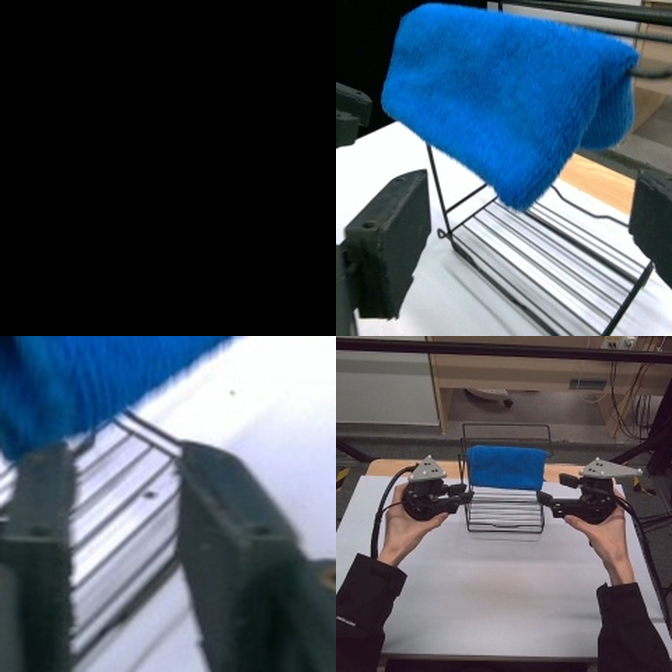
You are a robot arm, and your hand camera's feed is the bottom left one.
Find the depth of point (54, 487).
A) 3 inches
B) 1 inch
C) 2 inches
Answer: A)
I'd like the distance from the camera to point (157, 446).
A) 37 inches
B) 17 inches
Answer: B)
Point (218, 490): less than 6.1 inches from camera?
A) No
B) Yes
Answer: B)
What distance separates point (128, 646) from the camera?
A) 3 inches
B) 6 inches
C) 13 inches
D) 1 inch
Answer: C)
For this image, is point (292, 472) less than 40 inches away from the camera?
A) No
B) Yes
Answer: B)
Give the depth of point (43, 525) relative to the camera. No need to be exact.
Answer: 3 inches
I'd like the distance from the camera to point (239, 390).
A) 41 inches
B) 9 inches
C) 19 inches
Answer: C)
